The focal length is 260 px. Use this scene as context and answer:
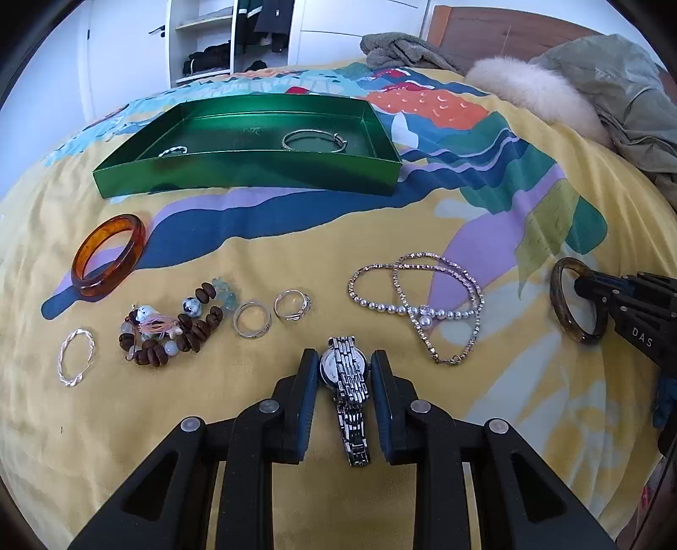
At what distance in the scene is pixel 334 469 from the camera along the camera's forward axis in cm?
9.1

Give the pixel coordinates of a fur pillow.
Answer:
(533,92)

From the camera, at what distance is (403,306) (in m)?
0.143

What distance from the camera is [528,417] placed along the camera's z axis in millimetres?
107

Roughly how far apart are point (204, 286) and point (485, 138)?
14.46 inches

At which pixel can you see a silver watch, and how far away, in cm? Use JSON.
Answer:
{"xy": [347, 381], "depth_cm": 10.6}

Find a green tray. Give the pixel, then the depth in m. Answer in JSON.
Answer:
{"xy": [246, 170], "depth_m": 0.182}

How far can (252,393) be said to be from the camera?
0.107m

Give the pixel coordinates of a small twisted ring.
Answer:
(172, 151)

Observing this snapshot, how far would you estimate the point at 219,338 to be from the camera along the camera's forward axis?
0.120 m

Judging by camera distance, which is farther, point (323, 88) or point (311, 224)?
point (323, 88)

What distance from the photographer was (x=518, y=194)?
0.692ft

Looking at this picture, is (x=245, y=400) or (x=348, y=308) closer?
(x=245, y=400)

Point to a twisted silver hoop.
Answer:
(75, 357)

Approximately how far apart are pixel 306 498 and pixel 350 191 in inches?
8.24

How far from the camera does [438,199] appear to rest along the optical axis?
204mm

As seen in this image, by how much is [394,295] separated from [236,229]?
0.365 ft

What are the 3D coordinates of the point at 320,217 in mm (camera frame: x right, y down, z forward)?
(-18, -51, 181)

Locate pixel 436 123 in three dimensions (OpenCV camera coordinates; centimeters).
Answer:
(13.5, -24.1, 30.9)

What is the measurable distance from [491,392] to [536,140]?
32.2 cm

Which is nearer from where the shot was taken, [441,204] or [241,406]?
[241,406]

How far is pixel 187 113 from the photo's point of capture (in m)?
0.285

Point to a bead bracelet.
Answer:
(169,330)
